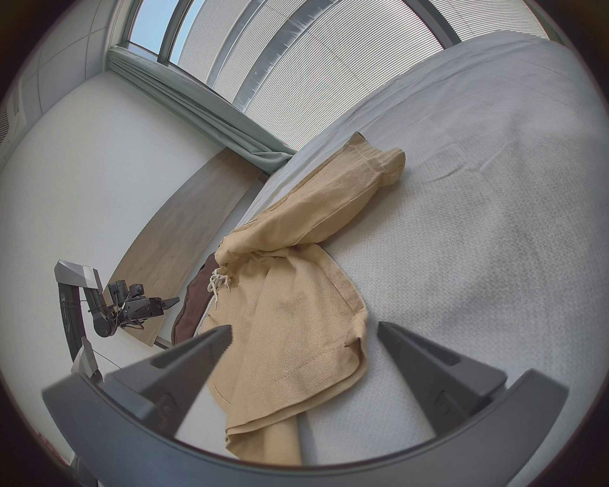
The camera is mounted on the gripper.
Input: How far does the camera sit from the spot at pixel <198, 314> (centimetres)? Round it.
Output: approximately 40 cm
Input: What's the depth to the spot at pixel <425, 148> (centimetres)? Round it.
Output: approximately 12 cm
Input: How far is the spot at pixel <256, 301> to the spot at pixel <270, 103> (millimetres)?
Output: approximately 1282 mm
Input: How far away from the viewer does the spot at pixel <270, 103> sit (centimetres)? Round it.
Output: approximately 92 cm
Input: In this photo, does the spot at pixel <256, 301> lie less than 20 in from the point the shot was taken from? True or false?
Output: true
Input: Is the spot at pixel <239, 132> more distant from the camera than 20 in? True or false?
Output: true
